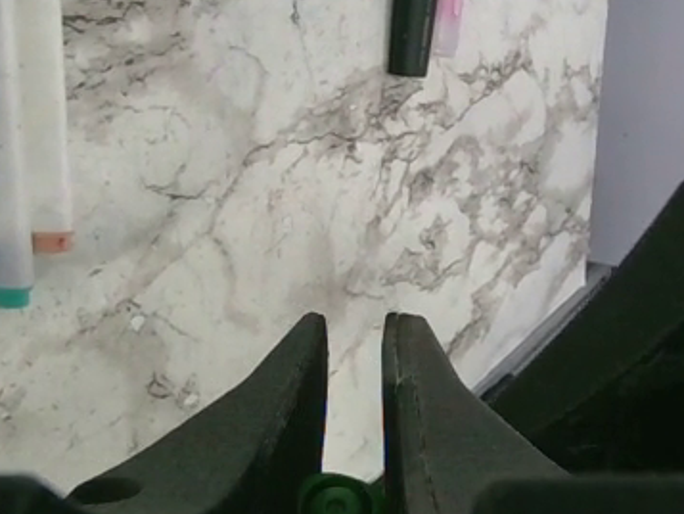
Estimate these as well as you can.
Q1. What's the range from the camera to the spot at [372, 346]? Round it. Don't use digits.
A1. Forty-two centimetres

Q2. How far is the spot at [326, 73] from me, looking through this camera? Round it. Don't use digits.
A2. Thirty-five centimetres

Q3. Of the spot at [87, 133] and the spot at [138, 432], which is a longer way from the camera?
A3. The spot at [138, 432]

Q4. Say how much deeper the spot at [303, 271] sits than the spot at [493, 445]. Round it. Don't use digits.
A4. Twenty-seven centimetres

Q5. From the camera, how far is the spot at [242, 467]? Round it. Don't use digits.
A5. Eight centimetres

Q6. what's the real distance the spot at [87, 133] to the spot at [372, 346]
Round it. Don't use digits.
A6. Twenty-one centimetres

